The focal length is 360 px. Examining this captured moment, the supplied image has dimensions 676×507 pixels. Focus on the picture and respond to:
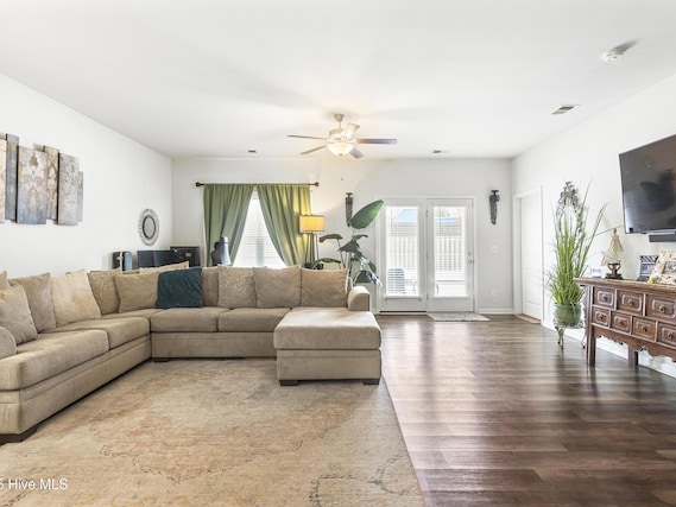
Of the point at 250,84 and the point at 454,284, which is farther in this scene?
the point at 454,284

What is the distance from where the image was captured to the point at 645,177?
327 centimetres

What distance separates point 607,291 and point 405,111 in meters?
2.72

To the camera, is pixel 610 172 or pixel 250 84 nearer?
pixel 250 84

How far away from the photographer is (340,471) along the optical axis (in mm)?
1888

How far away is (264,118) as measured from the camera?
428cm

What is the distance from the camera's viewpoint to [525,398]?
2785 mm

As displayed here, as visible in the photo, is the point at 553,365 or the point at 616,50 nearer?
the point at 616,50

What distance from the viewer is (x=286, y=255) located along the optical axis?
6.18 meters

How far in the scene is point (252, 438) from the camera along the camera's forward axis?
2.22 meters

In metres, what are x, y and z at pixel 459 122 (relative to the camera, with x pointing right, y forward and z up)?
(1.50, 4.47, 1.62)

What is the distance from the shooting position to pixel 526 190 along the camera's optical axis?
583cm

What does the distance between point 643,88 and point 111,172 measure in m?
6.12

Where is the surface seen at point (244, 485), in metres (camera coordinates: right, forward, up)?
(-0.46, 1.79, -1.14)

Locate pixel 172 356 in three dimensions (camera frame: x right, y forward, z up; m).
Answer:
(-1.72, 3.79, -1.08)

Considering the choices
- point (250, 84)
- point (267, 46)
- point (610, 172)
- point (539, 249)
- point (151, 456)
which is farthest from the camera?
point (539, 249)

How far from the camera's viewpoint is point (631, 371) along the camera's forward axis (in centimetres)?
339

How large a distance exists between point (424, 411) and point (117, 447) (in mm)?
1973

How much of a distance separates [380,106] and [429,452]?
10.9 feet

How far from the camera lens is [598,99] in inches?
149

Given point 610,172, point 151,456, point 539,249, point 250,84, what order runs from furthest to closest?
point 539,249 → point 610,172 → point 250,84 → point 151,456

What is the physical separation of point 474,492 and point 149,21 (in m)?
3.42

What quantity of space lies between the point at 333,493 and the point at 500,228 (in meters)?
5.67
